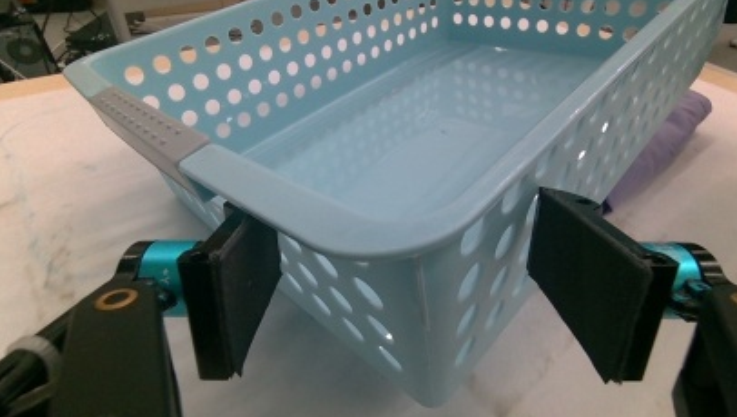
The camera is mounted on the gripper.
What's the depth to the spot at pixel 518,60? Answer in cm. 32.7 centimeters
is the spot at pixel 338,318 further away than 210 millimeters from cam no
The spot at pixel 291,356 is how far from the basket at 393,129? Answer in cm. 16.3 centimeters
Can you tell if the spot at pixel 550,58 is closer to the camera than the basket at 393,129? no
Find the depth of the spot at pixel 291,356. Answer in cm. 17.0 centimeters
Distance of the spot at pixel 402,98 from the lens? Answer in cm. 30.0 centimeters
